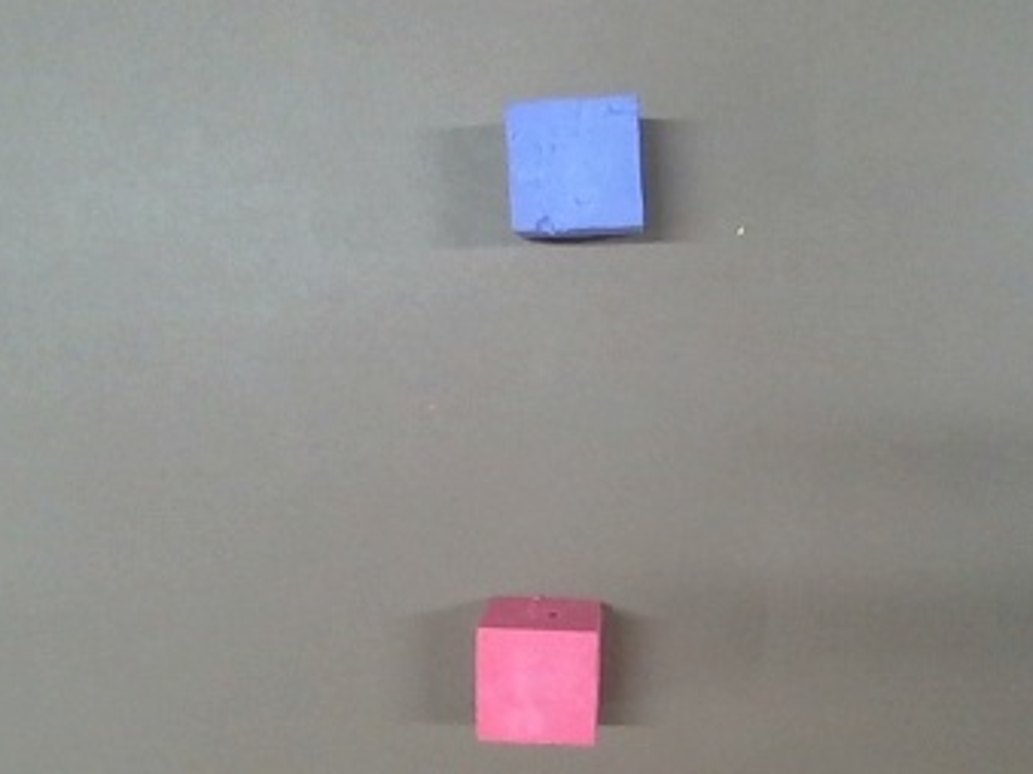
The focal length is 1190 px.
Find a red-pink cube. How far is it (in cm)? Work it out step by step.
Location: (537, 647)
Edge pixels: (539, 598), (539, 742)
Apparent span = 742 - 598 = 144 px
Real span ≈ 7.4 cm
Depth = focal length × real span / apparent span = 1190 × 7.4 / 144 = 61.2 cm
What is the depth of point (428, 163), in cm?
60.0
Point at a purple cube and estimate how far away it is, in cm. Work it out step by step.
Location: (571, 147)
Edge pixels: (571, 97), (578, 234)
Apparent span = √((578 - 571)² + (234 - 97)²) = 137 px
Real span ≈ 6.2 cm
Depth = focal length × real span / apparent span = 1190 × 6.2 / 137 = 53.9 cm
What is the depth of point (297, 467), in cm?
62.9
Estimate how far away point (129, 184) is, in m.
0.607
